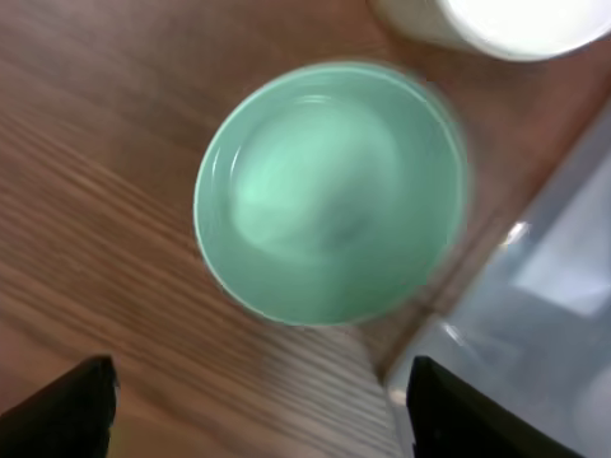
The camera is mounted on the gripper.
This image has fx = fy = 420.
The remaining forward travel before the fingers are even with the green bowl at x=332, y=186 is 13.7cm.
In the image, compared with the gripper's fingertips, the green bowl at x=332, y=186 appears higher.
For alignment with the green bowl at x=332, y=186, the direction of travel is right.
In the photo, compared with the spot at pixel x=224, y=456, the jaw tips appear higher.
